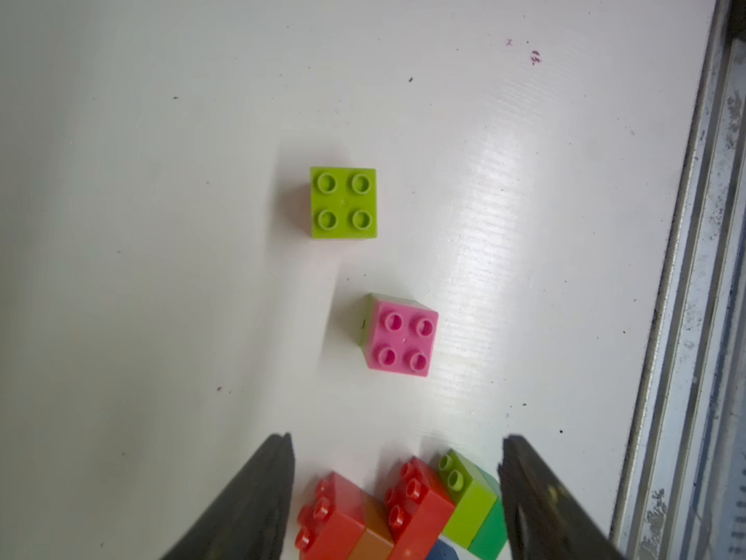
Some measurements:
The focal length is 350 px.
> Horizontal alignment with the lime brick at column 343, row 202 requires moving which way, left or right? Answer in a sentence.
With respect to the fingers, the lime brick at column 343, row 202 is located on the left.
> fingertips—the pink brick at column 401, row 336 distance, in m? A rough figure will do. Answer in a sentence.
Measured from the fingertips, the pink brick at column 401, row 336 is 0.08 m away.
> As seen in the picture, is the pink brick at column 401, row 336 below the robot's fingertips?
No.
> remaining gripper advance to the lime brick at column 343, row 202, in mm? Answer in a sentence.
The remaining forward travel before the fingers are even with the lime brick at column 343, row 202 is 97 mm.
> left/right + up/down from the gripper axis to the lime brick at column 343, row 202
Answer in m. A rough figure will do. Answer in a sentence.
The in-plane displacement from the gripper axis to the lime brick at column 343, row 202 amounts to 0.03 m left and 0.03 m up.
